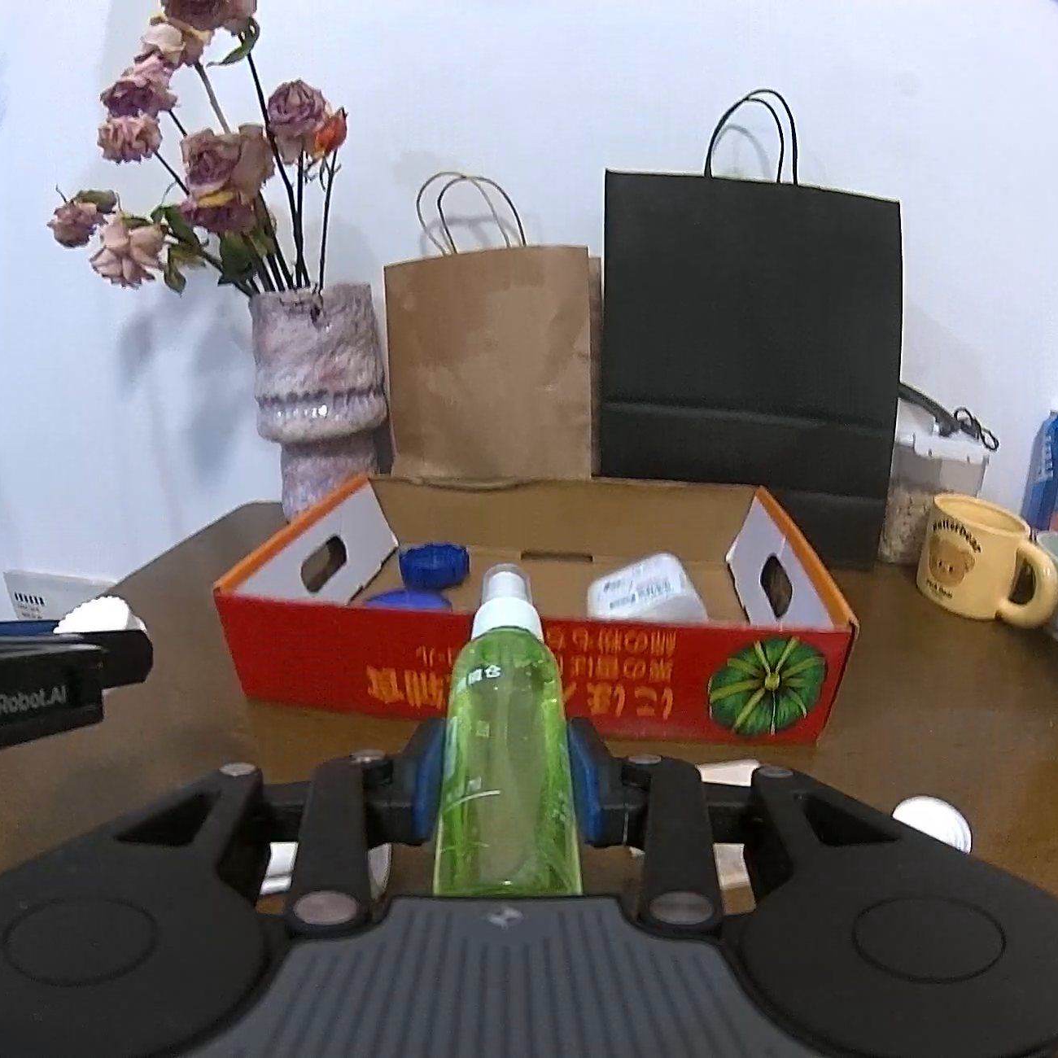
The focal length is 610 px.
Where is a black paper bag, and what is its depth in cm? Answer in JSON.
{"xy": [750, 343], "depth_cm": 43.1}
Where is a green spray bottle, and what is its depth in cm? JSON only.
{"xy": [506, 749], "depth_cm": 12.4}
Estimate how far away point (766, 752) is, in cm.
28.0
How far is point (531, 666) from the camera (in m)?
0.148
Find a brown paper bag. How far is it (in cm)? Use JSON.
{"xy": [494, 367], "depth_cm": 53.0}
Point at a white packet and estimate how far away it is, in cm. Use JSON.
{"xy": [649, 599], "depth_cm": 32.1}
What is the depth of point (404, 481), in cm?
49.9
